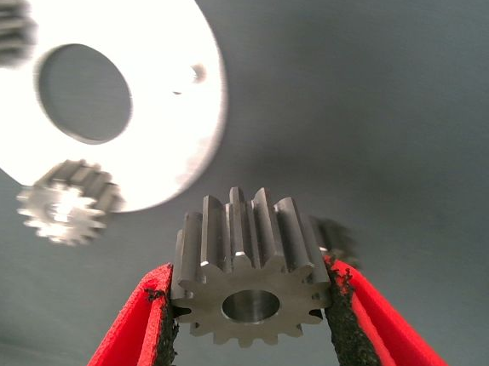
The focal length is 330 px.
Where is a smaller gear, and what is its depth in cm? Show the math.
Location: (67, 204)
Edges: (37, 228), (110, 177)
Apparent size = √((110 - 37)² + (228 - 177)²) = 89 px
Real size ≈ 4.6 cm
Distance from the camera = focal length × real size / apparent size = 330 × 4.6 / 89 = 17.1 cm
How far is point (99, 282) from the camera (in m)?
0.239
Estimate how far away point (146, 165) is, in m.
0.181
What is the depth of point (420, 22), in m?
0.148
